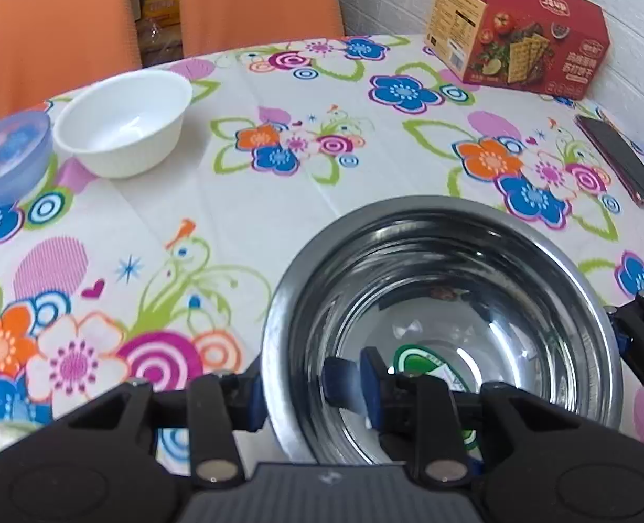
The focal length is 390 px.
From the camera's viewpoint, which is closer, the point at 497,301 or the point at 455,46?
the point at 497,301

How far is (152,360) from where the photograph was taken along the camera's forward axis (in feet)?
0.644

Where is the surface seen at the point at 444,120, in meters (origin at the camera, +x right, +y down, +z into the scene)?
(0.121, -0.140, 0.357)

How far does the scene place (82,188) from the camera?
0.265 m

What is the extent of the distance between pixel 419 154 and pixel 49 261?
0.304 metres

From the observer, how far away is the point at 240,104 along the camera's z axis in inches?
13.50

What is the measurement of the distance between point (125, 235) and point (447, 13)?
0.444 meters

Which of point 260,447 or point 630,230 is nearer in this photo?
point 260,447

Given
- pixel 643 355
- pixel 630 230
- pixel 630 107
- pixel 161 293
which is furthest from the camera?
pixel 630 107

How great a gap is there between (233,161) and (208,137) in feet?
0.137

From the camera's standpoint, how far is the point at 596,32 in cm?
35.8

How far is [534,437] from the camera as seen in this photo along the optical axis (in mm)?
65

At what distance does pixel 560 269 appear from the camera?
147 mm

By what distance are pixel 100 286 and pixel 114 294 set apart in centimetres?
1.3

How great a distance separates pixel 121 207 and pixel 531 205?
32.9 cm

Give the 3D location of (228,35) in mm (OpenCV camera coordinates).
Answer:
(-208, -493, 733)

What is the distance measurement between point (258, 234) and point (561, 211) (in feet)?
0.851

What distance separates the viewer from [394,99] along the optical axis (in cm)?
37.0

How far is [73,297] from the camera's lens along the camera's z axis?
0.211 meters

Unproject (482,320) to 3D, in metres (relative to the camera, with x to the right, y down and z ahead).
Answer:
(0.076, 0.028, 0.173)

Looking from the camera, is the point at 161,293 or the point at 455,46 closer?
the point at 161,293

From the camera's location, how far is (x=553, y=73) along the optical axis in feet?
1.342

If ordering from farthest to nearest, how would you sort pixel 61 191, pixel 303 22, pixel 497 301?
1. pixel 303 22
2. pixel 61 191
3. pixel 497 301
